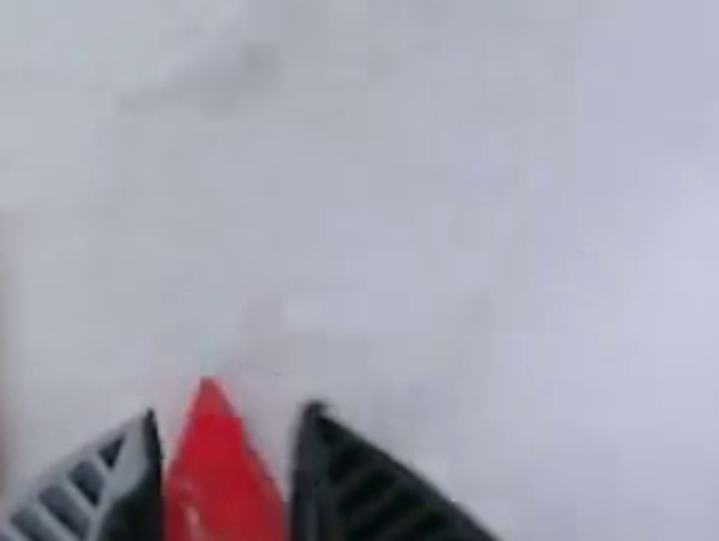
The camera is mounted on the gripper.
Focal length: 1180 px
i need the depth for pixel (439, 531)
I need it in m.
It's roughly 0.108 metres from the lens.
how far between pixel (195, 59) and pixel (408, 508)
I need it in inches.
Estimated: 1.9 inches.
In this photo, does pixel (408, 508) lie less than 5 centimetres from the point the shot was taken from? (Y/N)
N.
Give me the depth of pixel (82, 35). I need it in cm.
11.6 centimetres, roughly.
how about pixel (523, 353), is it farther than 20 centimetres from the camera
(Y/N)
N.
